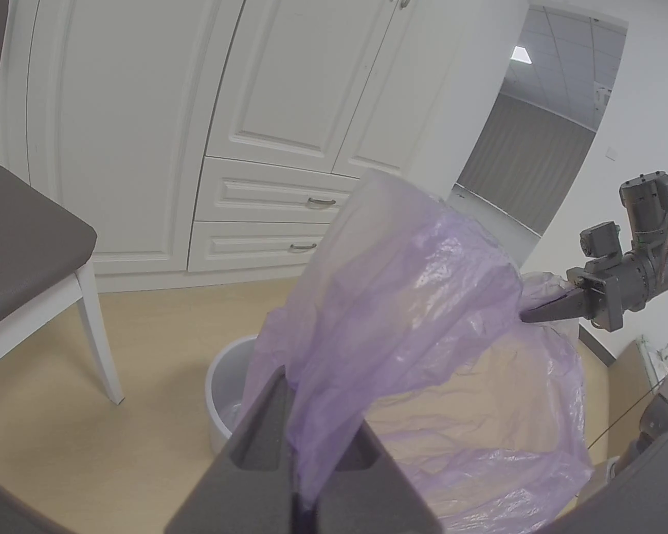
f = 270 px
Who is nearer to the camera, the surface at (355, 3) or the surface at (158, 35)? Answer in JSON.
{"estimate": "surface at (158, 35)"}
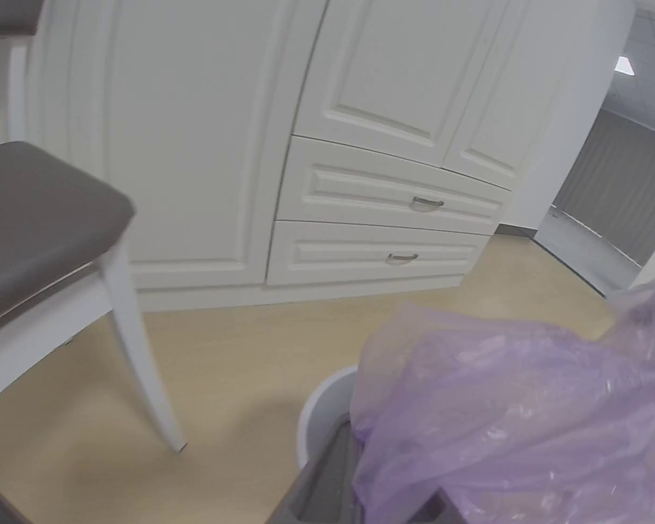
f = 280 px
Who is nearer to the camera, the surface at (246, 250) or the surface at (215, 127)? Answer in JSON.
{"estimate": "surface at (215, 127)"}
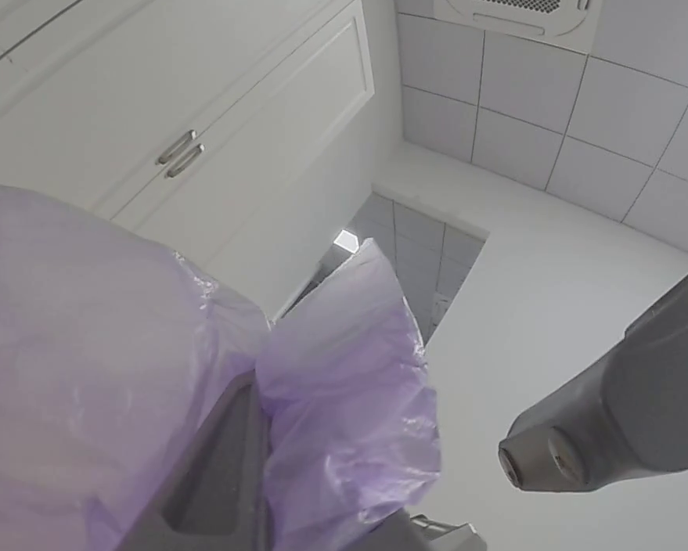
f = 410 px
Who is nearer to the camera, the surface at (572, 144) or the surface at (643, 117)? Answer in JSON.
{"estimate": "surface at (643, 117)"}
